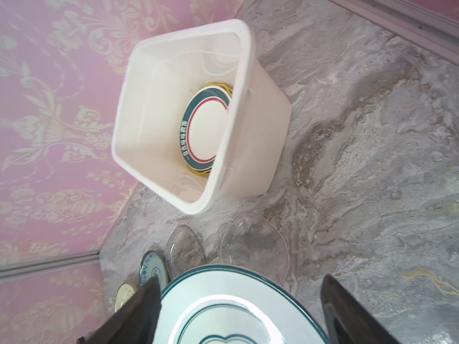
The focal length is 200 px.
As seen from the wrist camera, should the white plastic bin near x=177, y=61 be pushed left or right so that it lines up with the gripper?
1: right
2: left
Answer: 1
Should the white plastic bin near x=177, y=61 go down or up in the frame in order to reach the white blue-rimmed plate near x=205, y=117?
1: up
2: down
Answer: 2
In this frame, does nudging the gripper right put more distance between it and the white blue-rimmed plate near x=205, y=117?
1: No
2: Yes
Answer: 2
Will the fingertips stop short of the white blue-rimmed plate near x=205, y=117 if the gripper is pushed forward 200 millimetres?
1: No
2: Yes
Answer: 2
